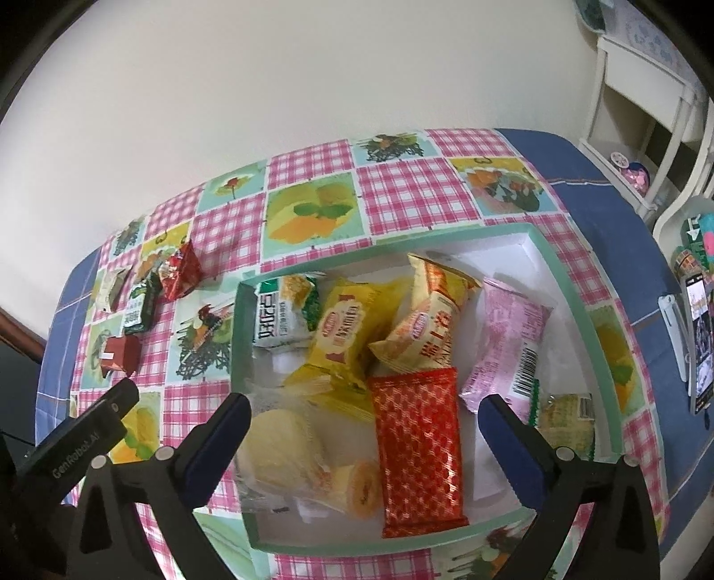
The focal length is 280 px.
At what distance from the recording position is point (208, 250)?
12.07 inches

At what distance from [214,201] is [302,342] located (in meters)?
0.29

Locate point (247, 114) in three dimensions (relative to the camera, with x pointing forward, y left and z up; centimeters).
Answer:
(30.5, 17.2, 30.0)

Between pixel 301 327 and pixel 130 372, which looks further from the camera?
pixel 130 372

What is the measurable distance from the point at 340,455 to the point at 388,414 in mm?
52

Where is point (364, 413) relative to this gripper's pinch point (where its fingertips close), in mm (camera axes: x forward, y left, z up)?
(47, -1, -30)

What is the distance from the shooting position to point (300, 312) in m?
0.22

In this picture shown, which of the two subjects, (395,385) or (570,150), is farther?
(570,150)

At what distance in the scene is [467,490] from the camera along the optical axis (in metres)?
0.16

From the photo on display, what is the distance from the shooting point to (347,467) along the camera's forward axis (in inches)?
6.07

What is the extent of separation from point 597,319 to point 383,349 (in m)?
0.22

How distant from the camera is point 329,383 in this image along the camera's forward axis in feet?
0.55

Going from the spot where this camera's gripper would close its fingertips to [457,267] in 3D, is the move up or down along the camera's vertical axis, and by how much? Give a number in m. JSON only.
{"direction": "up", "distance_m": 0.079}

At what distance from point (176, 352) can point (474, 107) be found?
0.56m

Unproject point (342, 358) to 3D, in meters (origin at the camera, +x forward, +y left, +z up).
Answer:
(0.170, 0.012, -0.028)

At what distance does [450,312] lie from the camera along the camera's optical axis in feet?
0.59

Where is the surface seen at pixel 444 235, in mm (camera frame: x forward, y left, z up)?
(233, -74, 71)

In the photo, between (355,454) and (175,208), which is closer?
(355,454)

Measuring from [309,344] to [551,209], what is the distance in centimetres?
32.3

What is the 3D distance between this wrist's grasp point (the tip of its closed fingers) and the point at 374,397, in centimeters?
5.1

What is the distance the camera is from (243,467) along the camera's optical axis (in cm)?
14.2

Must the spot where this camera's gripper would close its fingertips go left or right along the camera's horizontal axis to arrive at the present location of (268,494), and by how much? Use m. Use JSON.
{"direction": "left", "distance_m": 0.060}

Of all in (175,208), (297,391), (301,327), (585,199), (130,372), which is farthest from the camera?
(175,208)

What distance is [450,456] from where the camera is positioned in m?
0.16

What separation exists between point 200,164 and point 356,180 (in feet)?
0.91

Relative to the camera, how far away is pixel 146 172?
0.33 m

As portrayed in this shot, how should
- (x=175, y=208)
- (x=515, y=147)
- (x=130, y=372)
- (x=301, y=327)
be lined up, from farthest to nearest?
(x=175, y=208) > (x=515, y=147) > (x=130, y=372) > (x=301, y=327)
